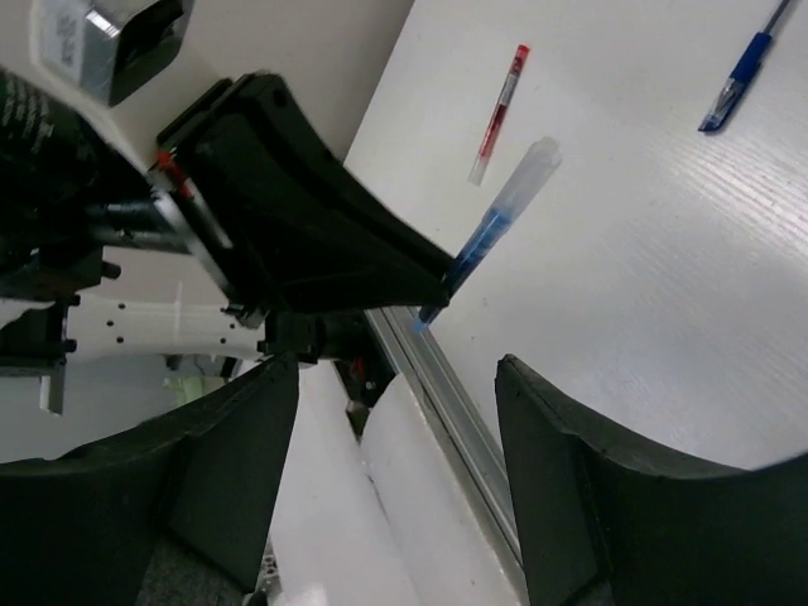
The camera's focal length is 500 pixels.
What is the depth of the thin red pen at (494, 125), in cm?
48.3
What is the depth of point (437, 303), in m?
0.232
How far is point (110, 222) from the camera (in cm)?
24.0
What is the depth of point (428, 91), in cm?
61.6
